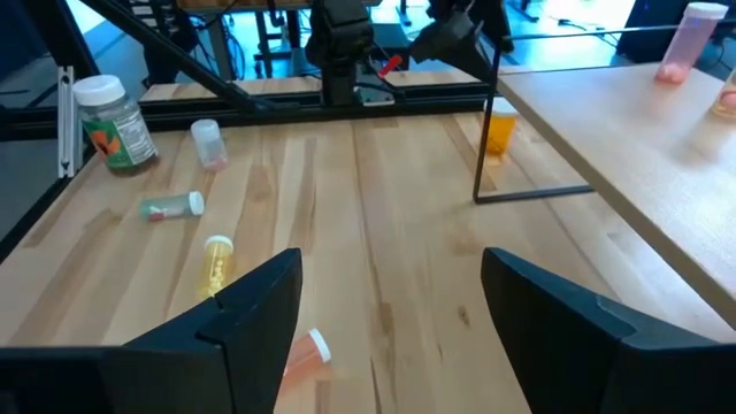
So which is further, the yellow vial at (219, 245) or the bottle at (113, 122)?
bottle
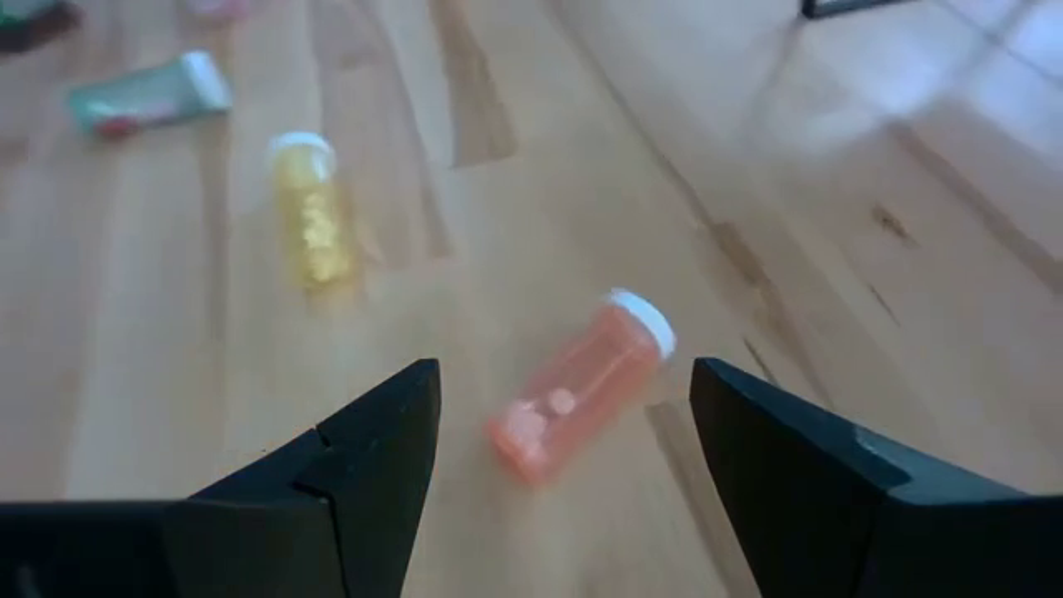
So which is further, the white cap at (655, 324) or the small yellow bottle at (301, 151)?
small yellow bottle
